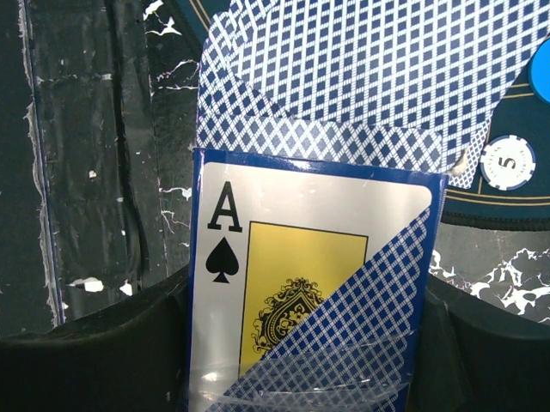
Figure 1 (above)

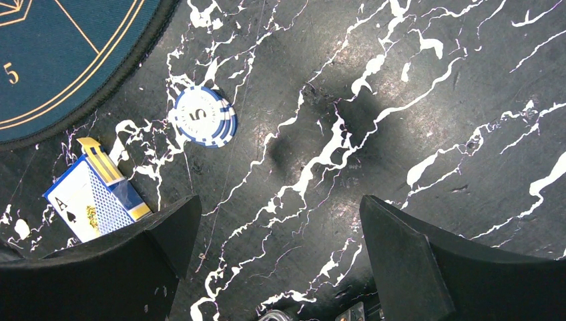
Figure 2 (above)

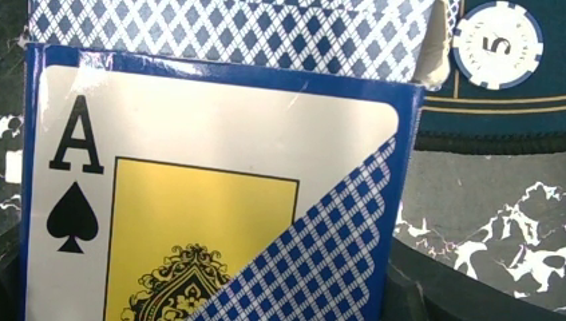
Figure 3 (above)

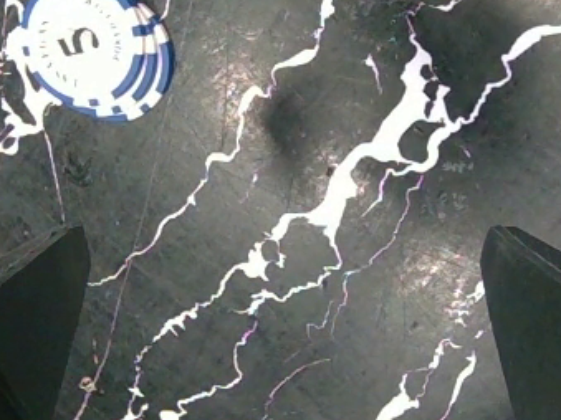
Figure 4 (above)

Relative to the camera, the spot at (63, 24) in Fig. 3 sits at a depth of 89 millimetres.
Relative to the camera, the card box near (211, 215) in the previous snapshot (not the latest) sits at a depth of 95 millimetres.
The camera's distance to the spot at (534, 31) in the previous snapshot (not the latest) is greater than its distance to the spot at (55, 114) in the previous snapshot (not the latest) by 185 millimetres.
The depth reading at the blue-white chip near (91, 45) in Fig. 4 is 211 millimetres.
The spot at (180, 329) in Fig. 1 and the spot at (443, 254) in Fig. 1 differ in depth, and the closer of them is the spot at (180, 329) in Fig. 1.
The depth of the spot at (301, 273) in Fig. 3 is 97 millimetres.
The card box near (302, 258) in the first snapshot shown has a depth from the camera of 96 millimetres.
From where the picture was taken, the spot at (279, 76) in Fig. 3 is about 92 millimetres away.
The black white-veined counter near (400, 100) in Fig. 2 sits 185 millimetres from the camera.
